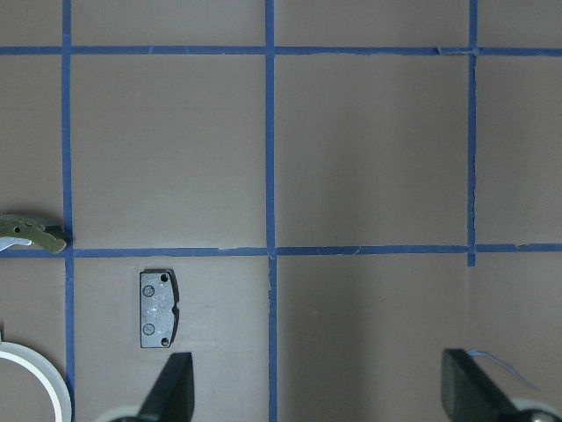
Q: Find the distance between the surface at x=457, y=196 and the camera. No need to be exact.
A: Roughly 19 inches.
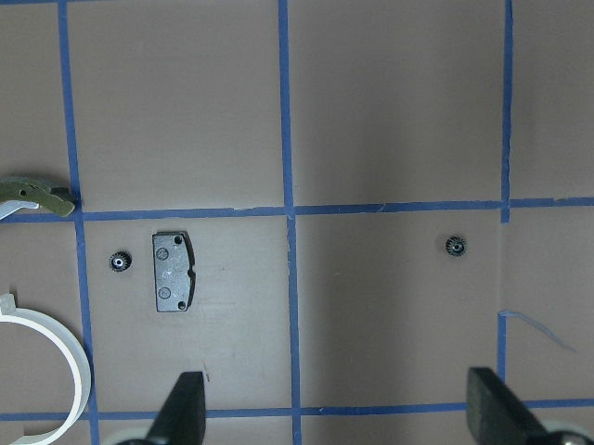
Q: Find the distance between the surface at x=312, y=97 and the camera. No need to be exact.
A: Roughly 16 inches.
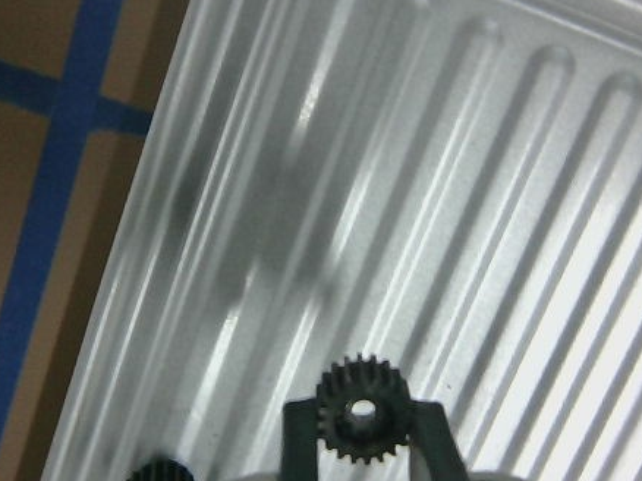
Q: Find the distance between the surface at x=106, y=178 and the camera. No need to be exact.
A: Roughly 7 inches.
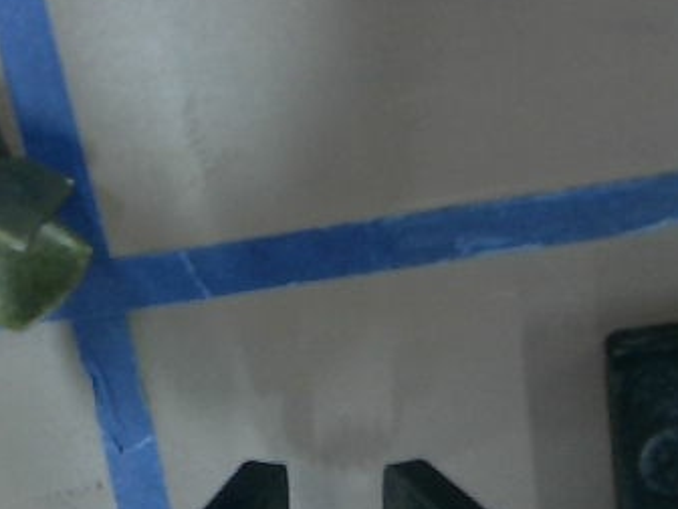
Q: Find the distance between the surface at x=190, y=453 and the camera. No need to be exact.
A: Roughly 7 inches.
